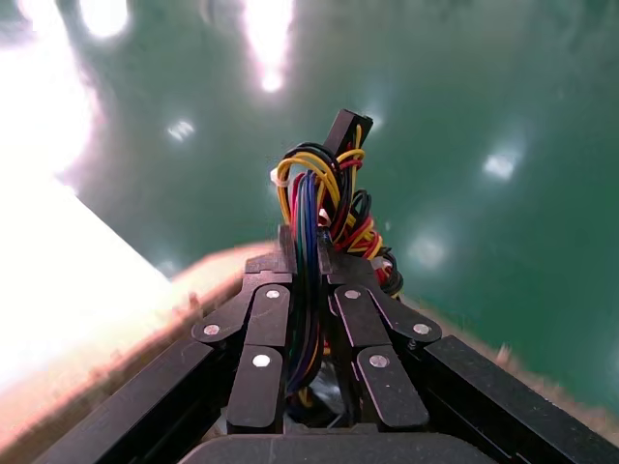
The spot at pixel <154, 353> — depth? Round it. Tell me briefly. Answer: Close to 21 cm.
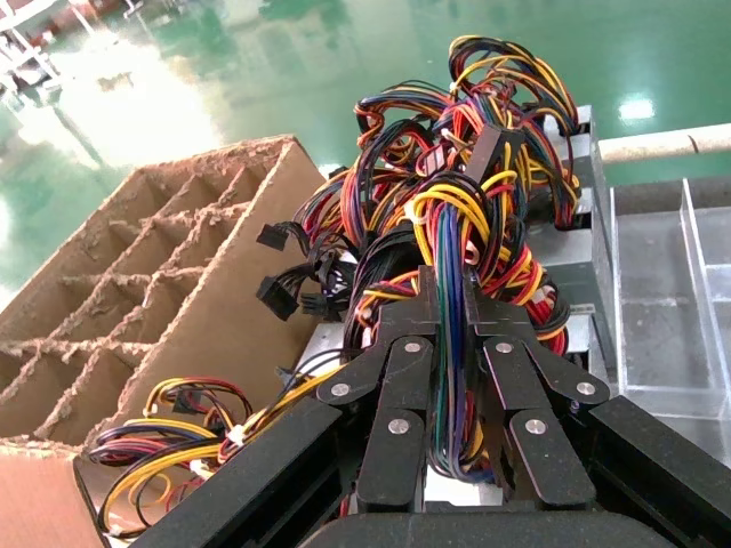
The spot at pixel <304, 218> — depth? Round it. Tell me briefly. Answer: Close to 47 cm.
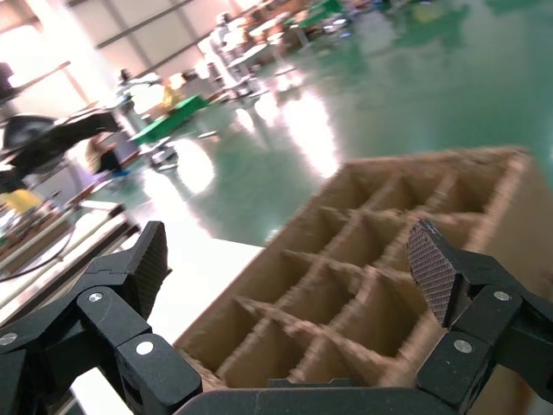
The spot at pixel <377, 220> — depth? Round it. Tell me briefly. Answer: Close to 51 cm.
